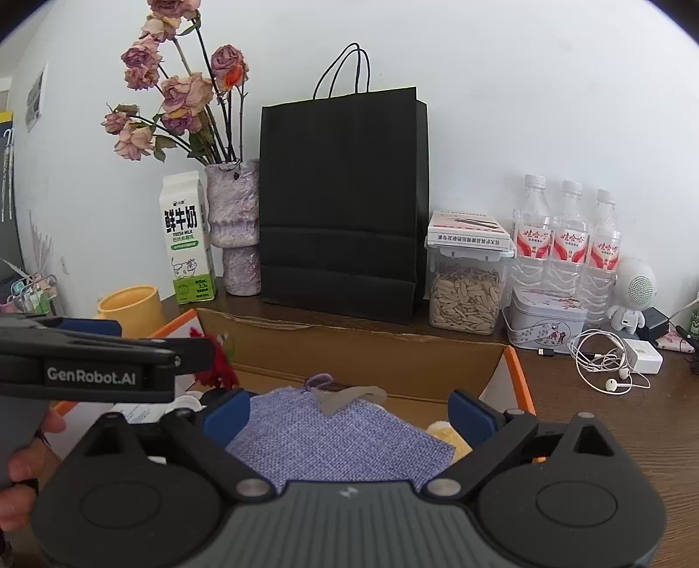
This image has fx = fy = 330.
**Question:** what depth is point (598, 134) at
Reply in plain English.
**Answer:** Along the camera's viewing axis, point (598, 134) is 33.5 cm out.

**Question:** what depth is the lavender pouch seen at (337, 437) at
Reply in plain English.
**Answer:** Along the camera's viewing axis, the lavender pouch seen at (337, 437) is 16.3 cm out.

**Question:** what depth is point (73, 296) at
Reply in plain English.
**Answer:** Along the camera's viewing axis, point (73, 296) is 115.2 cm out.

**Question:** what depth is point (322, 370) at
Reply in plain English.
**Answer:** Along the camera's viewing axis, point (322, 370) is 31.8 cm out.

**Question:** what depth is point (319, 359) at
Reply in plain English.
**Answer:** Along the camera's viewing axis, point (319, 359) is 31.3 cm out.

**Question:** what depth is point (142, 74) at
Reply in plain English.
**Answer:** Along the camera's viewing axis, point (142, 74) is 35.9 cm out.

**Question:** Camera distance of point (472, 80)? Reply in plain English.
**Answer:** The camera sees point (472, 80) at a depth of 38.2 cm.

